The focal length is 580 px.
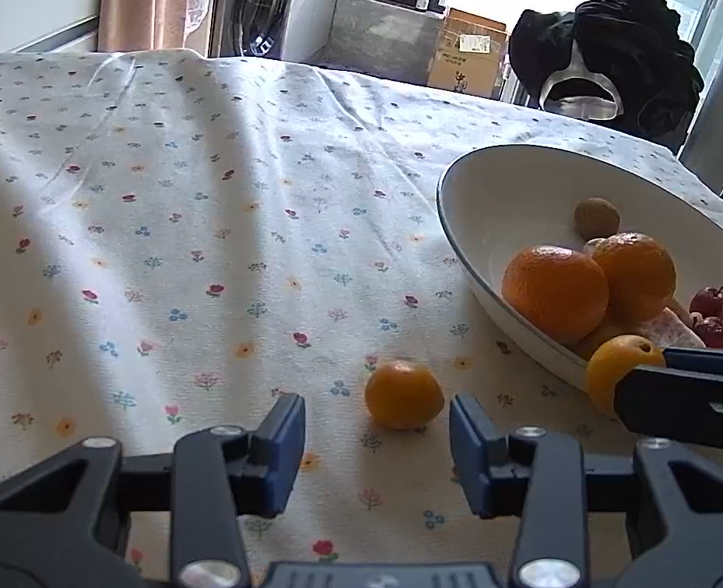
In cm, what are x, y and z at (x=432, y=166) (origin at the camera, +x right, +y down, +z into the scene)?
(4.6, -8.3, 37.1)

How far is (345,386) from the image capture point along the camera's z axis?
213 mm

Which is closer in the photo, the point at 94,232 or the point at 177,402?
the point at 177,402

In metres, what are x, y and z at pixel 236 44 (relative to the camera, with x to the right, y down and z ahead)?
(-0.394, -0.769, 1.646)

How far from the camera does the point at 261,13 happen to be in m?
1.734

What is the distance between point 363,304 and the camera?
0.251 metres

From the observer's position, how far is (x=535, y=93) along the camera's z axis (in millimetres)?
1173

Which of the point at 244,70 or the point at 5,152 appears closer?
the point at 5,152

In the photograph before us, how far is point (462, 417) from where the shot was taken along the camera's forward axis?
12.4 cm

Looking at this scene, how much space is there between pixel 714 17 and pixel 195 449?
1.693 m

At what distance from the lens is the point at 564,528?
69 mm

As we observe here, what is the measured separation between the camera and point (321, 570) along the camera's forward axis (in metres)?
0.062

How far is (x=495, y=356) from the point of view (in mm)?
241

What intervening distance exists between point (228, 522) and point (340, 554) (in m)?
0.102

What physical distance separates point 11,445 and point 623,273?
238mm

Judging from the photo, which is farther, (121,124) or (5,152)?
(121,124)

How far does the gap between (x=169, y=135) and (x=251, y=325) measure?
0.169m
